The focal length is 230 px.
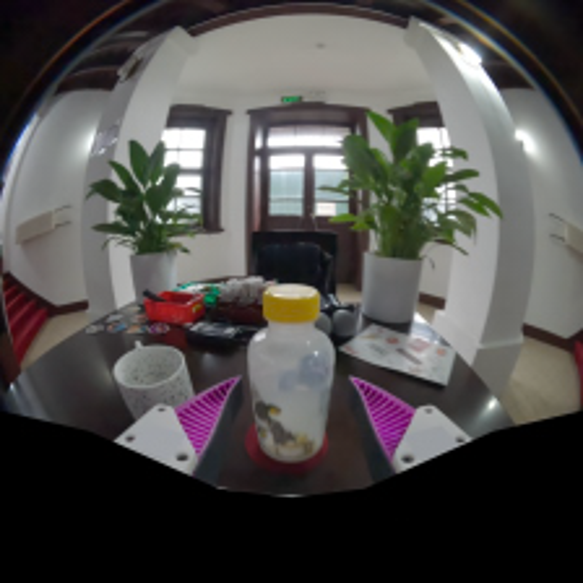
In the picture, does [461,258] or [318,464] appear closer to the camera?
[318,464]

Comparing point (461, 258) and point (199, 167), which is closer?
point (461, 258)

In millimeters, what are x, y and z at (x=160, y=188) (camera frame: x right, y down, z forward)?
(-337, -260, 466)

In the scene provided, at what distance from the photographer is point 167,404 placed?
179mm

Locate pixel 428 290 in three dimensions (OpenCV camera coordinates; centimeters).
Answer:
(198.6, -0.7, 290.9)

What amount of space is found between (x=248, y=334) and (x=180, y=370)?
24.2cm

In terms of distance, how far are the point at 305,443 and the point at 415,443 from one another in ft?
0.42

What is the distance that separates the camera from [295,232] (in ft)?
3.61

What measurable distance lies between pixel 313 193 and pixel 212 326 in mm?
3418

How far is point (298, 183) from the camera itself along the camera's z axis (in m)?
3.40

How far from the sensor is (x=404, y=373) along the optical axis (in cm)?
31.8

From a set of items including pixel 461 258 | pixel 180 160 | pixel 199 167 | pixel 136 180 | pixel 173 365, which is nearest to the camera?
pixel 173 365

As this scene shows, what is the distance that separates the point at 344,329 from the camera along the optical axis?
0.43 metres

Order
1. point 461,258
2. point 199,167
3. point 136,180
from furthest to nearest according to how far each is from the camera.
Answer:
point 199,167 > point 461,258 > point 136,180

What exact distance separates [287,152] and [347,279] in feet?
7.74

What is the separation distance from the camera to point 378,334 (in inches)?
18.07

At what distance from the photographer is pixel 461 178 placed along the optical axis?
40.1cm

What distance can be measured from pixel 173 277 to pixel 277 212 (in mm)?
3182

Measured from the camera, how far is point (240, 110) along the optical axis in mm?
2758

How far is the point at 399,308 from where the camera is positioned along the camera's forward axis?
504 millimetres

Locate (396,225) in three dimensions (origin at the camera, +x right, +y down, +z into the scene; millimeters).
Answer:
(244, -153, 477)

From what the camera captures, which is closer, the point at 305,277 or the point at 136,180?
the point at 136,180

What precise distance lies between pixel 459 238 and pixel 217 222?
3.22 meters
